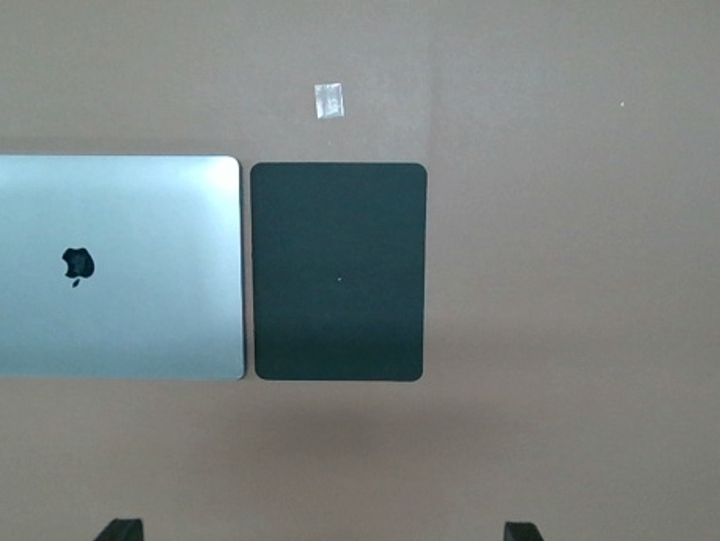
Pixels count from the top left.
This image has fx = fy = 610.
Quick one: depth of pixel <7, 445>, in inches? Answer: 23.9 in
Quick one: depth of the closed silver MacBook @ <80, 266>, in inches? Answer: 22.7 in
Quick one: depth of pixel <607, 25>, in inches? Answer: 21.6 in
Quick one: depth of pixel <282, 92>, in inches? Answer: 22.1 in
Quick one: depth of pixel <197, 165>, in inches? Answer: 22.2 in
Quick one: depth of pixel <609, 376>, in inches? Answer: 23.1 in
